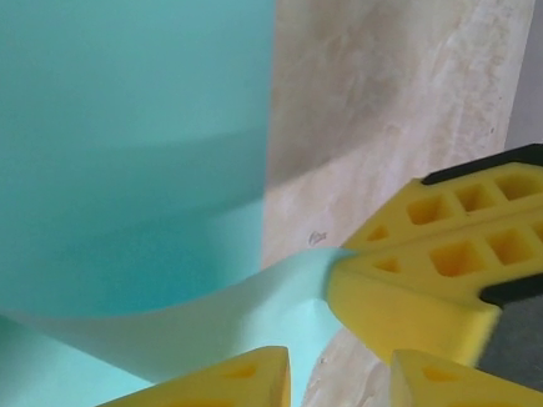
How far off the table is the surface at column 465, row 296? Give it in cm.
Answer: 6.5 centimeters
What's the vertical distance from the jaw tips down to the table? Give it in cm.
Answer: 4.8 centimeters
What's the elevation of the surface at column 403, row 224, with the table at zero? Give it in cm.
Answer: 4.4 centimeters
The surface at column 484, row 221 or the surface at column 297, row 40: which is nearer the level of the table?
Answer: The surface at column 297, row 40
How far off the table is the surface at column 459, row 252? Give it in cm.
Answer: 6.0 centimeters
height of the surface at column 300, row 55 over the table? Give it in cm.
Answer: 0.0 centimeters
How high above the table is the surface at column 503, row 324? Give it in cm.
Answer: 7.3 centimeters
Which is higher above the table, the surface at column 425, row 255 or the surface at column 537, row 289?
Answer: The surface at column 537, row 289
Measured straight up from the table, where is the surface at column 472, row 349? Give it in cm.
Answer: 6.9 centimeters
